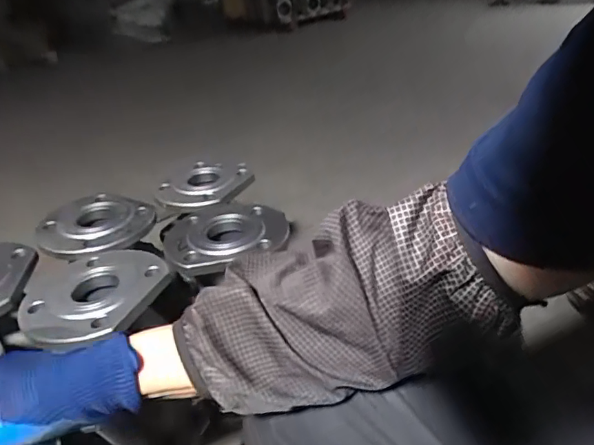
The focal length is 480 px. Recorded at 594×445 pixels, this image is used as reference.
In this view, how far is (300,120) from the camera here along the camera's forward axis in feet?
5.11

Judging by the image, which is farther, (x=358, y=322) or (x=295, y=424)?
(x=295, y=424)

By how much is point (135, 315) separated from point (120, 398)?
0.20 meters

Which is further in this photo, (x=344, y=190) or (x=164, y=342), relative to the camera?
(x=344, y=190)

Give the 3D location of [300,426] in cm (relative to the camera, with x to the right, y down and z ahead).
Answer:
(0.3, 14.7, 34.5)

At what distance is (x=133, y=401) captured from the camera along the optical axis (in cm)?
32.3

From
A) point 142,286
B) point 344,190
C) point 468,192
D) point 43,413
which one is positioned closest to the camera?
point 468,192

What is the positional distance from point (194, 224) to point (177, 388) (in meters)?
0.34

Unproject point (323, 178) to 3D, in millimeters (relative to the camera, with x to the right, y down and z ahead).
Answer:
(92, -152, 1666)

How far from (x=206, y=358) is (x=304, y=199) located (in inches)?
51.76

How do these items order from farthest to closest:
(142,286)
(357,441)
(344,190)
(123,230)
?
1. (344,190)
2. (123,230)
3. (142,286)
4. (357,441)

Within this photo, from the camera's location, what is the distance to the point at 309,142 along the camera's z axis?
1545mm

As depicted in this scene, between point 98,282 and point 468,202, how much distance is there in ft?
1.48

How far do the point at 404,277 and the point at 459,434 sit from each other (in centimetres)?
14.5

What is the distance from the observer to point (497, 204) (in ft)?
0.80

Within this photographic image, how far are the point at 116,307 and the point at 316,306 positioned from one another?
28.3cm

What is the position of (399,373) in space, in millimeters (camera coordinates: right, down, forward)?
(70, 103, 326)

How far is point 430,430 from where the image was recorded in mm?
341

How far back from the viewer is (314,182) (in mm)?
1657

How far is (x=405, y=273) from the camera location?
0.900ft

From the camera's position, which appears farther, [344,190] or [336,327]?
[344,190]

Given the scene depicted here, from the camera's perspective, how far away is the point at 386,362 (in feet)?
1.05

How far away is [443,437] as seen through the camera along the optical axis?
0.34 metres
